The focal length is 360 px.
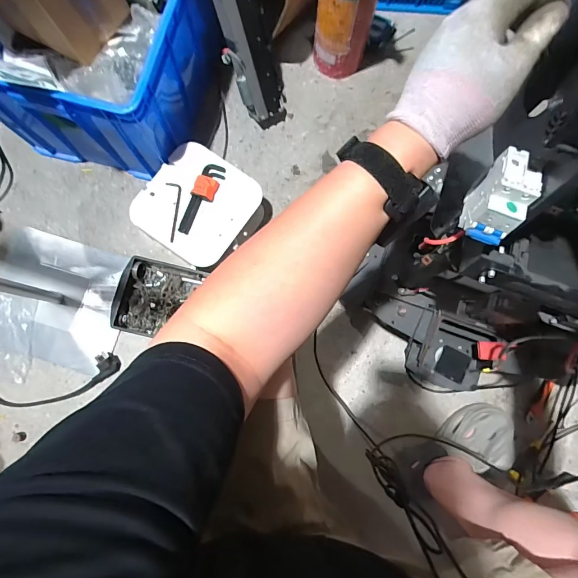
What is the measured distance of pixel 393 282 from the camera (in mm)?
739

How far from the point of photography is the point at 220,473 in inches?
8.95

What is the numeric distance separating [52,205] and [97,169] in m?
0.148

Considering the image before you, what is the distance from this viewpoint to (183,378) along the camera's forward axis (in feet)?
0.754

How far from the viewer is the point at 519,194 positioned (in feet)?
1.115

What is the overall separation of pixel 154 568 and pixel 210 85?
106.8 cm

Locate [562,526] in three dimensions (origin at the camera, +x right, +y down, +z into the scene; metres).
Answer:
(0.375, 0.326, 0.494)

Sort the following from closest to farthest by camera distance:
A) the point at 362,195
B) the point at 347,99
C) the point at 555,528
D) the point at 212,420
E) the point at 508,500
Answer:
the point at 212,420 → the point at 362,195 → the point at 555,528 → the point at 508,500 → the point at 347,99

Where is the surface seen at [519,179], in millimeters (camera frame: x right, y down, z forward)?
(215, -102, 336)

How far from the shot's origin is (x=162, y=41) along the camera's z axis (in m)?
0.694

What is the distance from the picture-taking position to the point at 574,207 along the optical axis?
0.387 metres

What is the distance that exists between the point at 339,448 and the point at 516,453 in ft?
1.367

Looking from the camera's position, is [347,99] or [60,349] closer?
[60,349]

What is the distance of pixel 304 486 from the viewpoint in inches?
16.45

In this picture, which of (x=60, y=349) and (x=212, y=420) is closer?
(x=212, y=420)

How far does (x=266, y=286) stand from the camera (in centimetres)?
26.9

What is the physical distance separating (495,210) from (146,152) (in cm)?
76.7

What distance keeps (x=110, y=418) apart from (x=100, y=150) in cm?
84.4

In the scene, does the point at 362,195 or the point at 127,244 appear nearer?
the point at 362,195

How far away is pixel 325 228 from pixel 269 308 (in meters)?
0.075

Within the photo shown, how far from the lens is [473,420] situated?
79.1 centimetres

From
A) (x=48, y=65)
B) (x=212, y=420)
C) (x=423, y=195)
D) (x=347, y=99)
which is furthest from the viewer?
(x=347, y=99)

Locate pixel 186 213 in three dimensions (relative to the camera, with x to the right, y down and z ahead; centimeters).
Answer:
(-23.2, -17.1, 81.8)
